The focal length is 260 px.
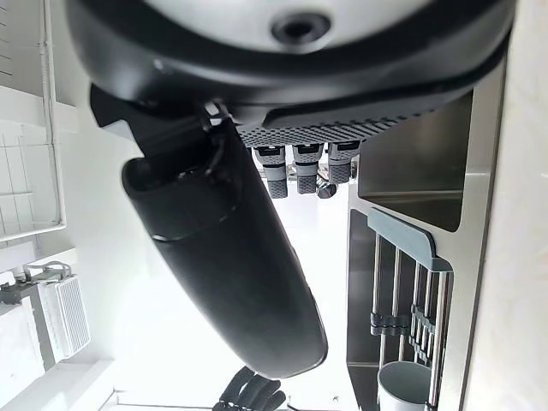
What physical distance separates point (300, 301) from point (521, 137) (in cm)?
13.5

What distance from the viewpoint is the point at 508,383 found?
13.8cm

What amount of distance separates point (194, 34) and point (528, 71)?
153mm

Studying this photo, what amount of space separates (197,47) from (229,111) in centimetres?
1.7

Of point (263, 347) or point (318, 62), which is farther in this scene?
point (263, 347)

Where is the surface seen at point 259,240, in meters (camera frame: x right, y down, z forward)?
(-0.004, 0.007, 0.068)

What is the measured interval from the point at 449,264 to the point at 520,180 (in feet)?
0.354

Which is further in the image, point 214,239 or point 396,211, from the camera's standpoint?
point 396,211

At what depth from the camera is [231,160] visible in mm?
61

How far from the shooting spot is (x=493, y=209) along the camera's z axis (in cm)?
14.7

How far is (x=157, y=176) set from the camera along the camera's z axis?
60 mm

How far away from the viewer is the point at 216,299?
0.072 meters

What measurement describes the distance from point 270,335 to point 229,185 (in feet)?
0.162

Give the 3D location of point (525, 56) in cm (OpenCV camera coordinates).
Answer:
(11.6, -7.3, 11.6)

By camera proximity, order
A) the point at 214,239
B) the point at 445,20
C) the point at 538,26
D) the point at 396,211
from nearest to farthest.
the point at 445,20
the point at 214,239
the point at 538,26
the point at 396,211

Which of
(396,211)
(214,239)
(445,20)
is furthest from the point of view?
(396,211)

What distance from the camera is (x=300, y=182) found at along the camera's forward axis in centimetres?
19.7

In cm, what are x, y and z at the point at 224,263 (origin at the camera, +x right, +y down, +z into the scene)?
(-1.3, 1.3, 6.7)

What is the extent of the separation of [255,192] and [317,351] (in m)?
0.062

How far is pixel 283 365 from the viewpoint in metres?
0.087

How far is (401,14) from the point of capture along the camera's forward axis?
1.63 inches

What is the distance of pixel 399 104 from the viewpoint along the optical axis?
0.058 m

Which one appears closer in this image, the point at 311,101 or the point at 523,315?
the point at 311,101
